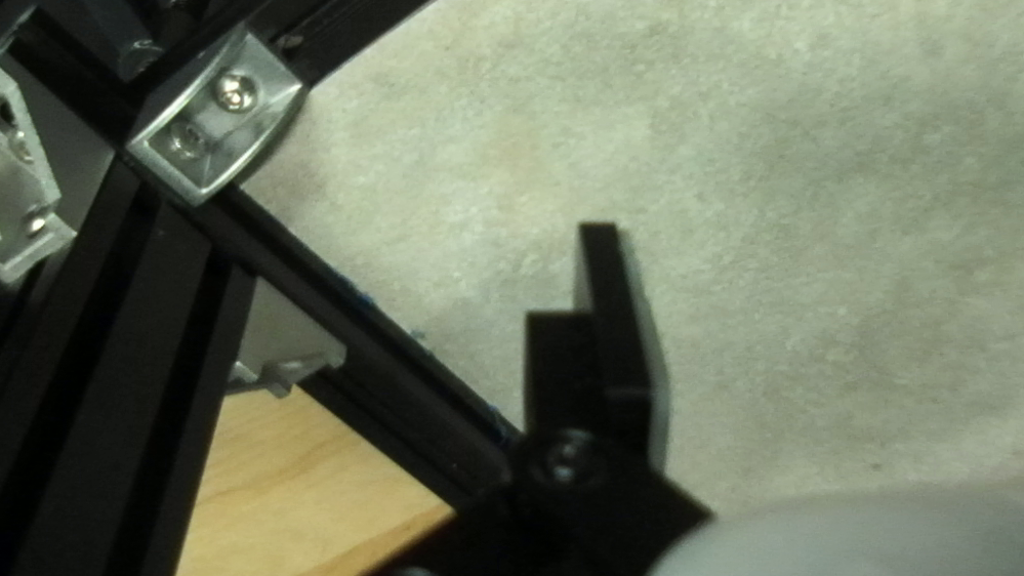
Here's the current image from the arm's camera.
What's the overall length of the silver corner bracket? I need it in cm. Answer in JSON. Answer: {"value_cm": 3.5}
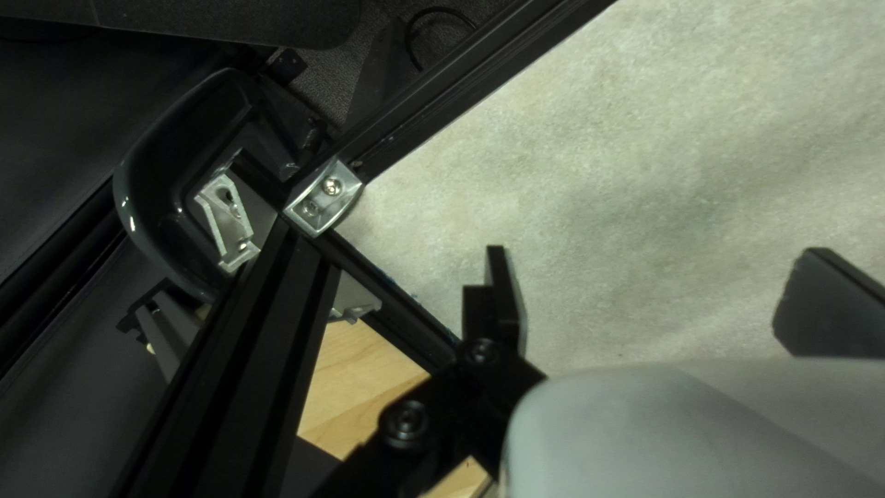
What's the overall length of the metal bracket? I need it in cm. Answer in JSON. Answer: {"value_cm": 3.5}
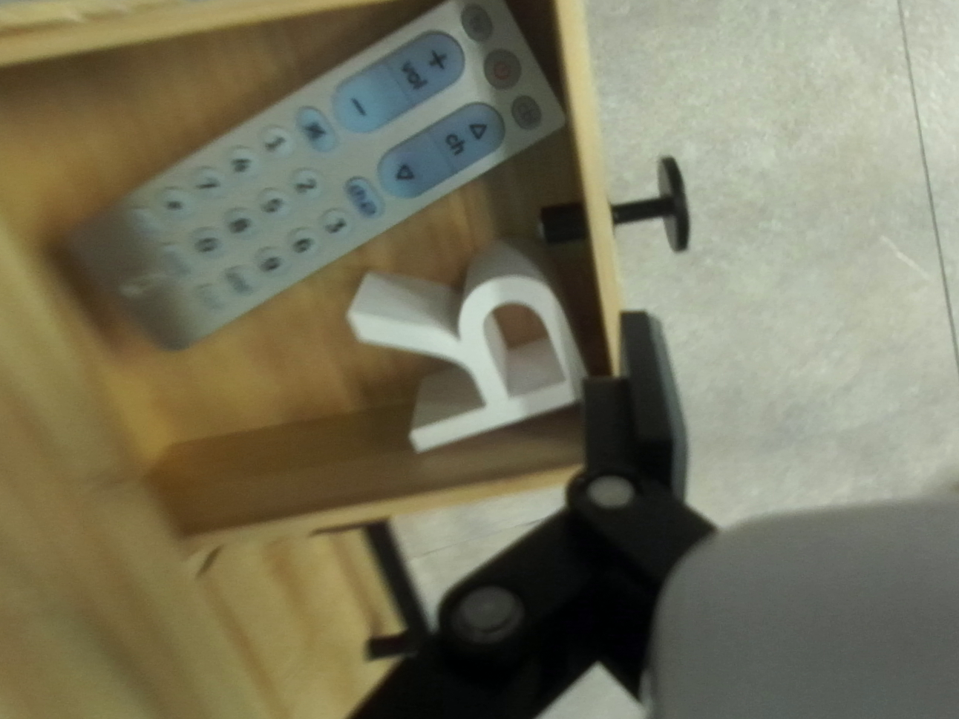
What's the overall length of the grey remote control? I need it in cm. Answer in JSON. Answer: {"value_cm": 15.1}
